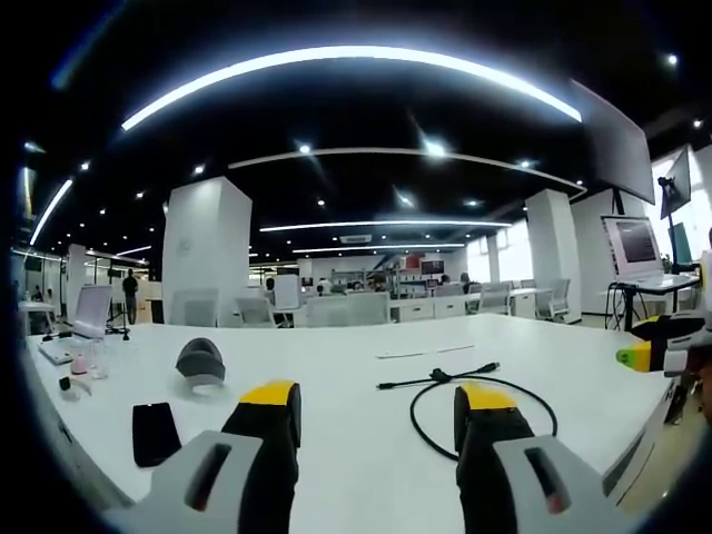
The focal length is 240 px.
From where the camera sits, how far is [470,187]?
430.8 centimetres

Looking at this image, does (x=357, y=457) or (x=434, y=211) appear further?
(x=434, y=211)

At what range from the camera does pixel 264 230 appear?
5.806 metres

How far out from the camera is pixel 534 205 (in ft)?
12.578

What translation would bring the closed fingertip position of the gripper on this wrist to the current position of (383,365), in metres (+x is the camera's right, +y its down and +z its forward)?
(0.030, 0.188, 0.458)

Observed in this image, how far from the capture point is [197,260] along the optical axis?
241.9 centimetres

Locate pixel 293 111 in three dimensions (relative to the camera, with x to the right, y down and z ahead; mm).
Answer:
(-945, -1928, 2181)

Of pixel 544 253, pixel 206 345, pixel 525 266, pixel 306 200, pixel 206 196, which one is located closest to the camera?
pixel 206 345

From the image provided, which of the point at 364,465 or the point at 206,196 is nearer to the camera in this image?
the point at 364,465

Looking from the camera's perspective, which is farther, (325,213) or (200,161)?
(325,213)

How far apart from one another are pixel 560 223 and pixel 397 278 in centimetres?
400.6

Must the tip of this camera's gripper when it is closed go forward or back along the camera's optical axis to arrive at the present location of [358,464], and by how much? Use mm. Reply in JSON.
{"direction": "forward", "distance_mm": 79}

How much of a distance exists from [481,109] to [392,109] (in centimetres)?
111.5

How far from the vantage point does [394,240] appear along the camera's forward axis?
18.903ft

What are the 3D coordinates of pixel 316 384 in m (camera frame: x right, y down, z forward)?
(-0.122, 0.239, 0.460)

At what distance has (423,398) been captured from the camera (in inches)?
14.52

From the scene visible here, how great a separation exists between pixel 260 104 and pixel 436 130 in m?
2.259

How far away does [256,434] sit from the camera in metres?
0.064

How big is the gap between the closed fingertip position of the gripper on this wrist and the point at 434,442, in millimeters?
214

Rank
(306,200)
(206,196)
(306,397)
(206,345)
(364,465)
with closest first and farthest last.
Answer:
(364,465)
(306,397)
(206,345)
(206,196)
(306,200)

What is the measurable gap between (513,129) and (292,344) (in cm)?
355.7

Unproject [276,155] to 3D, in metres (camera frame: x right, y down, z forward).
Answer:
(-1.257, -1.552, 2.596)

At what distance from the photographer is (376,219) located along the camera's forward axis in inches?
219.27

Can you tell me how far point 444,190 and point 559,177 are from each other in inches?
96.73

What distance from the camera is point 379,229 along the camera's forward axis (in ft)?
19.727

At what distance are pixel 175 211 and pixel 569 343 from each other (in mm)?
4058

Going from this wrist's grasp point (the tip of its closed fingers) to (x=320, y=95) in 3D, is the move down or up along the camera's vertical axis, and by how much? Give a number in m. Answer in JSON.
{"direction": "up", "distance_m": 2.027}
